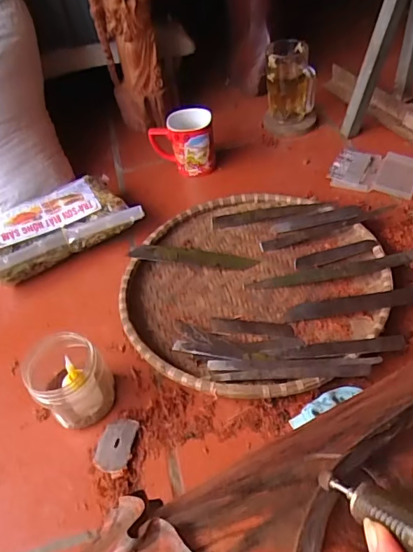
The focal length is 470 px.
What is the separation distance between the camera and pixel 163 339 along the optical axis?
0.58 metres

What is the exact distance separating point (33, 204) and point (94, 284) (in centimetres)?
15.7

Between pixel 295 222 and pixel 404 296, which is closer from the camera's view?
pixel 404 296

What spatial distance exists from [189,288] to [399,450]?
1.437ft

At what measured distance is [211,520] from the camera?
0.689ft

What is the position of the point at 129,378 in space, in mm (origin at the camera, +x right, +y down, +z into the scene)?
(-88, 119, 561)

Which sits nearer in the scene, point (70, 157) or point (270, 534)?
point (270, 534)

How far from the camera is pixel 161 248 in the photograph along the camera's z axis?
672 mm

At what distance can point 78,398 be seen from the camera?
19.23 inches

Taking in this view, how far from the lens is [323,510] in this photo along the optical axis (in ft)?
0.66

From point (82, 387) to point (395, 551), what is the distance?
374 mm

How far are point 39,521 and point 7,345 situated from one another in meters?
0.23

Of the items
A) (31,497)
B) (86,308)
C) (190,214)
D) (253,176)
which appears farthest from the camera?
(253,176)

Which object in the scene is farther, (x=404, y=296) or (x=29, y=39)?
(x=29, y=39)

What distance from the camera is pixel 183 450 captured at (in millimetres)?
490

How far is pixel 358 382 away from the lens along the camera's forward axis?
49.7 centimetres

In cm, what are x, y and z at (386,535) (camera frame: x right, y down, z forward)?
(6.5, 9.3, 16.6)

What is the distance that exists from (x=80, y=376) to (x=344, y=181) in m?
0.50

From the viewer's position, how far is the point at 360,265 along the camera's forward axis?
594 mm

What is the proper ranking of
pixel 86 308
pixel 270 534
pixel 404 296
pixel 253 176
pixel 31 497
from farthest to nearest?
pixel 253 176, pixel 86 308, pixel 404 296, pixel 31 497, pixel 270 534

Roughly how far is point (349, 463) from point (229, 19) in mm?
1037

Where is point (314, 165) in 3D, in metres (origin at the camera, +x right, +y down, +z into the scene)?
(0.189, -0.192, 0.808)

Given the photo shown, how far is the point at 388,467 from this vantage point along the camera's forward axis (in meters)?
0.22
